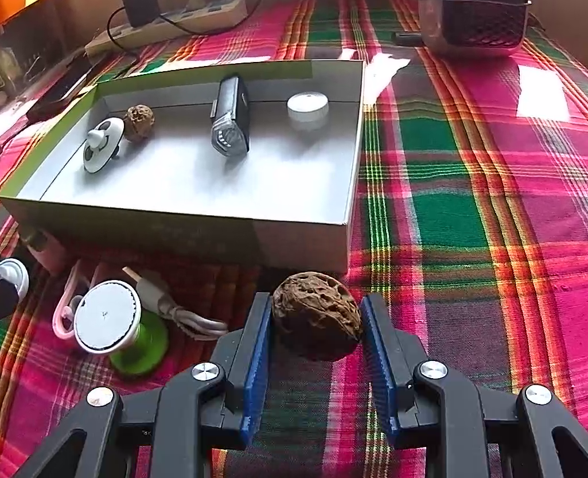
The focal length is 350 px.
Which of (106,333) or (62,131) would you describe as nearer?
(106,333)

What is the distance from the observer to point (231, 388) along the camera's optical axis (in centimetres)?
7.7

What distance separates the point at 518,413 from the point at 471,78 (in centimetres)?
28.6

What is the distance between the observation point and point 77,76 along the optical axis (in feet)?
1.19

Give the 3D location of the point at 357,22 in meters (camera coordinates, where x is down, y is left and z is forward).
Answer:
(-0.263, -0.074, 0.366)

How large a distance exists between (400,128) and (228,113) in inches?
4.46

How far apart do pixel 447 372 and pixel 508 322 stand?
3.13 inches

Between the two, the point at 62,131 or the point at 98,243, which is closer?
the point at 98,243

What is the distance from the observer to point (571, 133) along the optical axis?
0.20 metres

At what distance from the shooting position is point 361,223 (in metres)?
0.18

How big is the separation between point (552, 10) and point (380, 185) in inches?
21.49

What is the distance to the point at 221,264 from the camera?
17.2 centimetres

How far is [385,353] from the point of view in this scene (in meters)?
0.09

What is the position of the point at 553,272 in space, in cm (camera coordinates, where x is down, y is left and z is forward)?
(1.9, -12.9, 14.1)

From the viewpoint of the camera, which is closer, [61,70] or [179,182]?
[179,182]

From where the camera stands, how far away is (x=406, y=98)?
0.24 m

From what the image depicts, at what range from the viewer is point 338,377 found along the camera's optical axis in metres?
0.13

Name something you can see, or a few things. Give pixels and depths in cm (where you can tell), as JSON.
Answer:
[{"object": "brown walnut", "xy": [314, 315], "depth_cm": 10.2}, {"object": "short cable", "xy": [179, 315]}]
